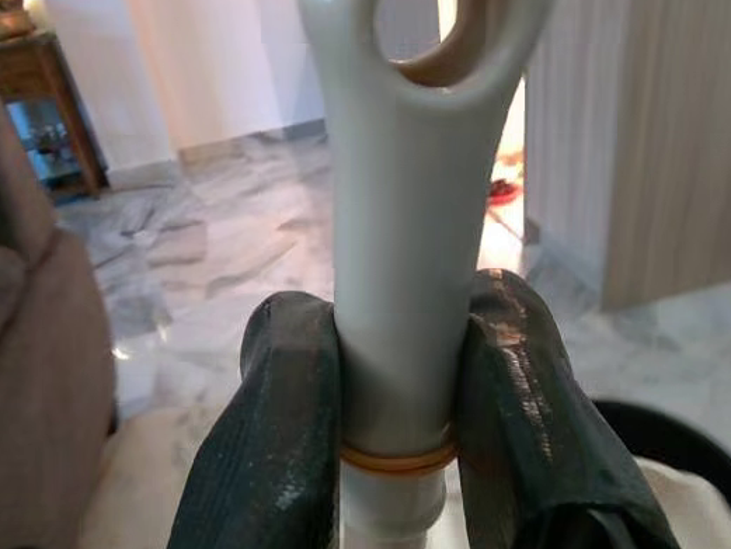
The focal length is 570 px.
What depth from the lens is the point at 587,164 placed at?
1.297m

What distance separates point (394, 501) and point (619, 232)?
131.8 cm

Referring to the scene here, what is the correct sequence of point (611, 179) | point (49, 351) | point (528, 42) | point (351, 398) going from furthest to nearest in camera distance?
point (611, 179)
point (49, 351)
point (351, 398)
point (528, 42)

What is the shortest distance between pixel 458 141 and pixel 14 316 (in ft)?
3.197

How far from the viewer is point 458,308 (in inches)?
3.20

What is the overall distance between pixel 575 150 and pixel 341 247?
4.504 feet

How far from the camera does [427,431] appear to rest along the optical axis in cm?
9.0

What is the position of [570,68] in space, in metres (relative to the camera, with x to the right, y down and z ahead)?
(0.448, -0.452, 1.275)

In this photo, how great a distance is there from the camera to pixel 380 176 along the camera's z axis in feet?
0.223

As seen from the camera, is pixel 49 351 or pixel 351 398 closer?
pixel 351 398

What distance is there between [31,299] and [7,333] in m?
0.068

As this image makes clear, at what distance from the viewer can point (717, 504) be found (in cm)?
26.9

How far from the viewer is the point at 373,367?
0.082m

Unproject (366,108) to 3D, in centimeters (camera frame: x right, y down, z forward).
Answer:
(0.0, -1.8, 6.4)

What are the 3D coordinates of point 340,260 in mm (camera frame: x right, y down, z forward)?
(-3, -2, 78)

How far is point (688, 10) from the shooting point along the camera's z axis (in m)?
1.064

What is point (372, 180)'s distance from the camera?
0.225 feet

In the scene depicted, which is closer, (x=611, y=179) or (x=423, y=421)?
(x=423, y=421)

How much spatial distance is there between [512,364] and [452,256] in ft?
0.054

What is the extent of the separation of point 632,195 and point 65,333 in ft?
3.754

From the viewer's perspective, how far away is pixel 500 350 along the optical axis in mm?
79

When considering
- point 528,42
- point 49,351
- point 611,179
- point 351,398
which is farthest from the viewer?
point 611,179

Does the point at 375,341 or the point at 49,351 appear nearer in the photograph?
the point at 375,341
